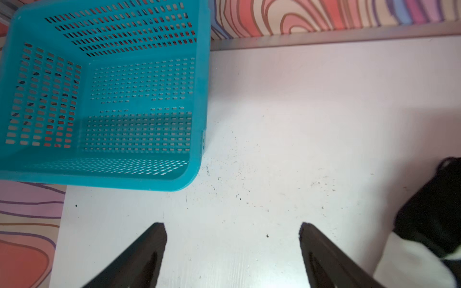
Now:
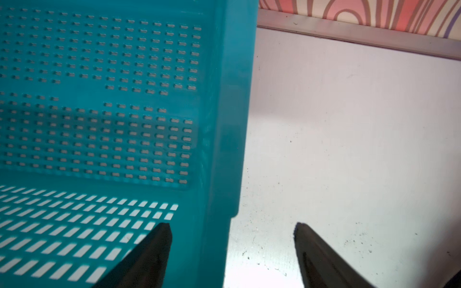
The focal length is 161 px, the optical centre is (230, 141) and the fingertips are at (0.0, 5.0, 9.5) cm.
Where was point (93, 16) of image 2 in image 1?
[145, 63]
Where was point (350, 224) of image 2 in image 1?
[314, 170]
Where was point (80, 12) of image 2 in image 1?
[138, 63]
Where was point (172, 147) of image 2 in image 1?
[188, 129]
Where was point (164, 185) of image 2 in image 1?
[184, 152]
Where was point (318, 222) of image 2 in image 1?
[289, 170]
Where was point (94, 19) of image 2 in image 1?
[145, 65]
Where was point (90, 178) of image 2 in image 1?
[143, 153]
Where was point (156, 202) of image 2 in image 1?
[178, 160]
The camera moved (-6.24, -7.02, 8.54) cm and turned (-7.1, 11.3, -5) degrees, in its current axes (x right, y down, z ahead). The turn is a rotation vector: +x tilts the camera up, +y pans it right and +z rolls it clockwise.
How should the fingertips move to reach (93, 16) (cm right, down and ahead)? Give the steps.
In image 1: (145, 63)
Lens distortion: small
With the camera's turn undone = (145, 63) rotated by (7.1, -11.3, 5) degrees = (100, 12)
Shift in x = 100 - 93 = 7 px, too small to triangulate
Depth: about 18.0 cm
Right of the camera: about -15.4 cm
Down from the camera: about -13.1 cm
Offset = (right, down, depth) - fingertips = (-15.4, -13.1, 18.0) - (0.0, 5.0, 9.5) = (-15.4, -18.1, 8.5) cm
If I closed now, would that point be between the fingertips? no
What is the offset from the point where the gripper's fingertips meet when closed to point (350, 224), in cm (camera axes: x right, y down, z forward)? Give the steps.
In image 1: (314, 170)
Lens distortion: small
With the camera's turn undone = (314, 170) rotated by (7.1, -11.3, 5) degrees = (274, 154)
Shift in x = 274 - 350 = -76 px
Pixels from centre = 274 - 230 = 44 px
Depth = (focal length * move right - pixels from centre * move ahead) / shift = (161 * (-6.24) - 44 * 8.54) / (-76) = (-1004.64 - 375.76) / (-76) = -1380.4 / (-76) = 18.2 cm
Right of the camera: about 13.6 cm
Down from the camera: about 8.8 cm
Offset = (right, down, depth) - fingertips = (13.6, 8.8, 18.2) - (0.0, 5.0, 9.5) = (13.6, 3.8, 8.7) cm
If I closed now, would that point be between the fingertips? no
